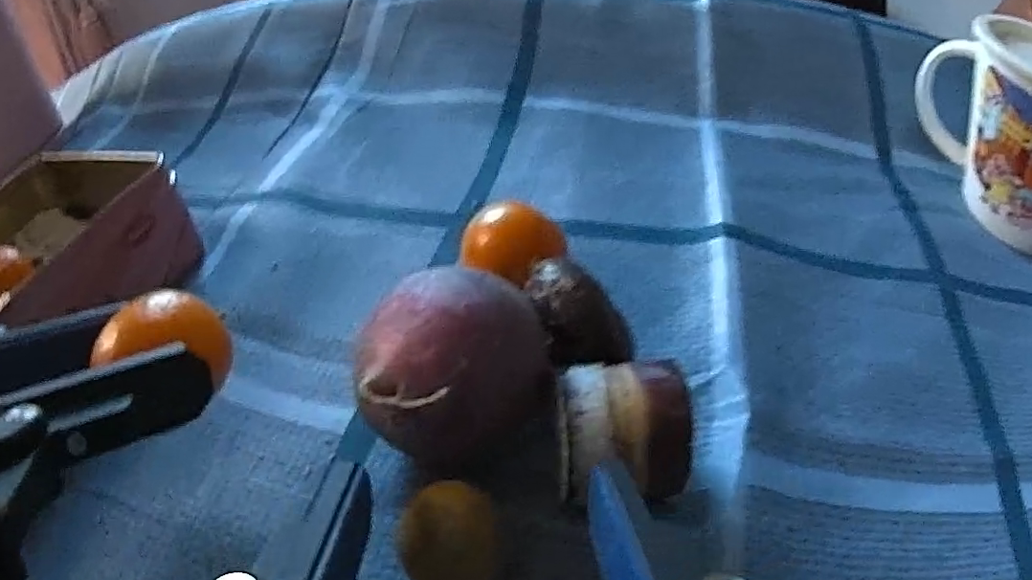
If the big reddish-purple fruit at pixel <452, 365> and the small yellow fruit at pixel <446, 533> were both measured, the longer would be the big reddish-purple fruit.
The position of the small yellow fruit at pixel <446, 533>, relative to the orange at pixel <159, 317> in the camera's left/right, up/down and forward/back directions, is 0.07 metres right, 0.05 metres down and 0.01 metres back.
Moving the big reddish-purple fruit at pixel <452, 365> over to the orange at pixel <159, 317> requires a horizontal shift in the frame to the left.
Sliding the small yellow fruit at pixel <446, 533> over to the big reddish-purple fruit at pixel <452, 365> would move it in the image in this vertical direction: up.
